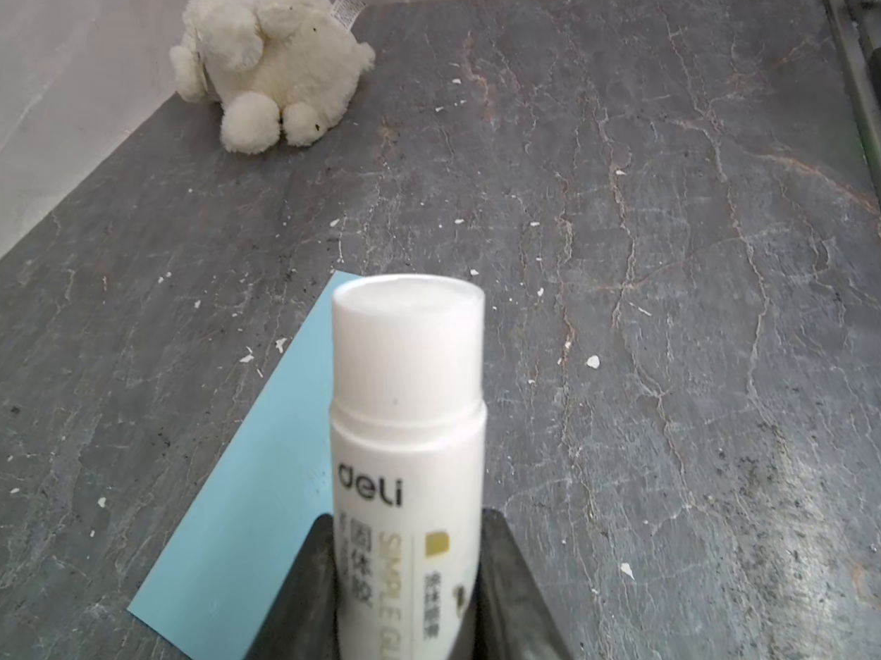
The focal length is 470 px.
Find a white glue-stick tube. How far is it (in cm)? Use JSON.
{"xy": [408, 410], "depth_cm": 6.4}
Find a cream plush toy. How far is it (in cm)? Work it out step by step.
Location: (267, 55)
Edges: (220, 101), (329, 1)
Size in the image = sqrt((329 - 220)^2 + (101 - 1)^2) = 148 px
True size: about 14.1 cm
Depth = focal length * true size / size in the image = 470 * 14.1 / 148 = 44.8 cm
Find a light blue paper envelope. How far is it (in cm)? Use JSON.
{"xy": [211, 586], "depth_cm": 24.1}
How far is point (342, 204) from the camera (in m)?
0.407
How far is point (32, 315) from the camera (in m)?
0.404
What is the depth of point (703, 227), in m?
0.312
